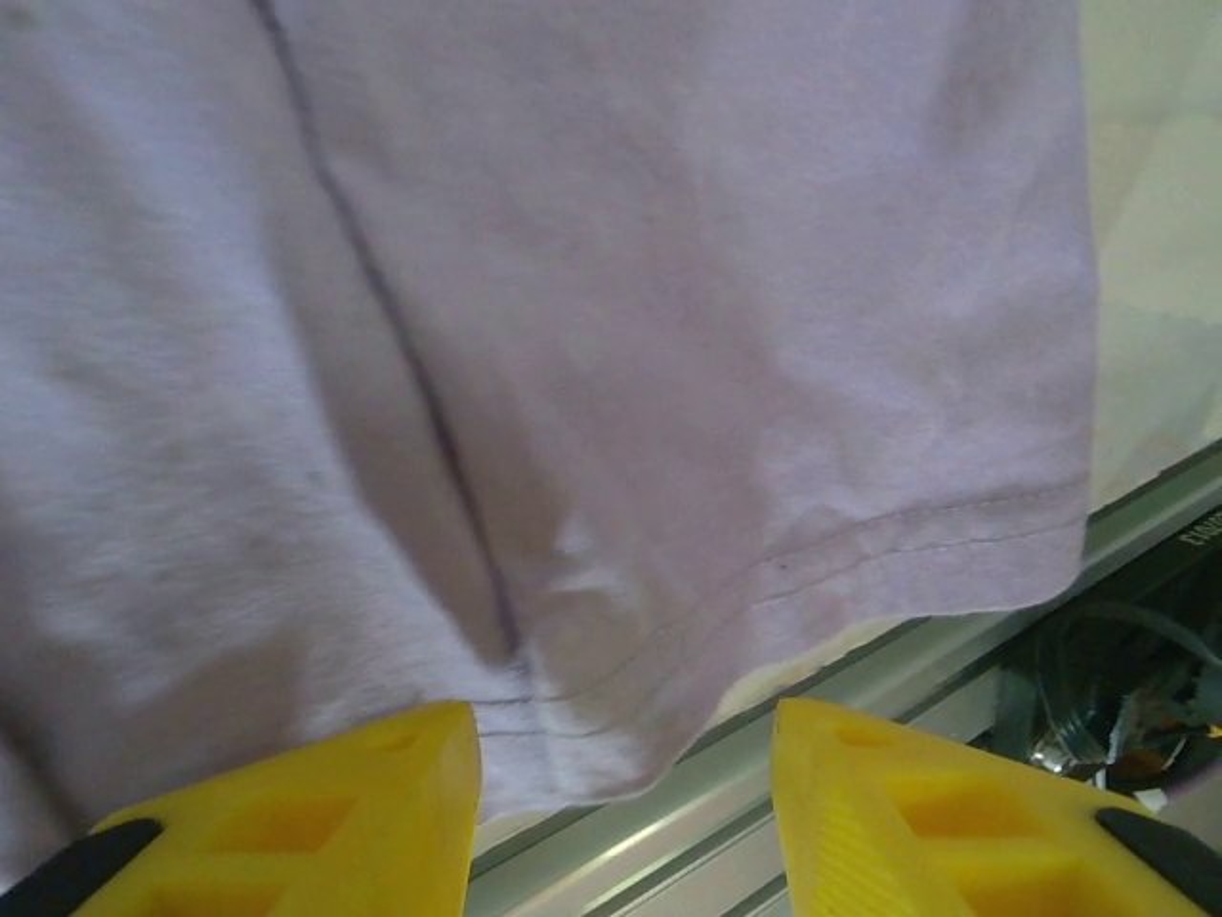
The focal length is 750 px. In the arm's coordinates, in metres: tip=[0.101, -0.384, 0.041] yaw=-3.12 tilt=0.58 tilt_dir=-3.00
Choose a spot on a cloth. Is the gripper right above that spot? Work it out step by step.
Cloth: pixel (537, 362)
Going straight down, the gripper lands at: (552, 658)
Offset right in the picture ≈ 0.001 m
Offset up in the picture ≈ 0.043 m
Picture right, in the arm's axes = (cos(yaw), sin(yaw)) = (cos(-3.12), sin(-3.12)) = (-1.000, -0.022)
Picture up, in the arm's axes = (-sin(yaw), cos(yaw)) = (0.022, -1.000)
Move = offset right * picture right + offset up * picture up = 0.001 * (-1.000, -0.022) + 0.043 * (0.022, -1.000) = (0.000, -0.043) m
New position = tip + move = (0.101, -0.384) + (0.000, -0.043) = (0.101, -0.427) m
Length of the move = sqrt(0.000^2 + (-0.043)^2) = 0.043 m
Lined up (within 0.02 m)? 0.043 >= 0.02, so no
